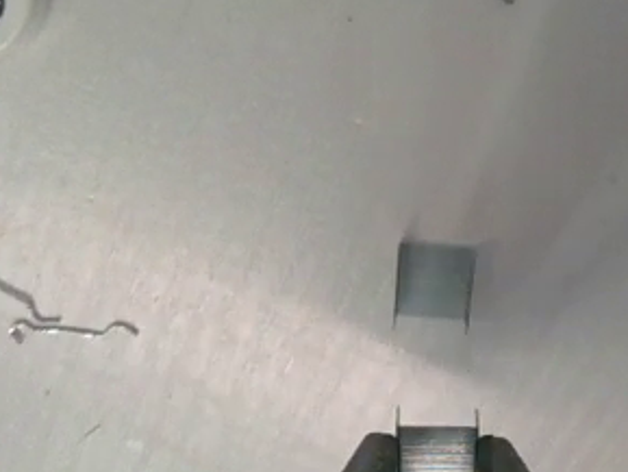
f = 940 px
- Distance of pixel (51, 329) from the lens?
- 171 millimeters
- What is the distance between the camera and pixel (546, 353)?
- 162 millimeters
- What's the camera's distance to pixel (440, 53)?
- 148 millimeters
- I want to know how far pixel (394, 264) is from the camera.
- 160 millimeters
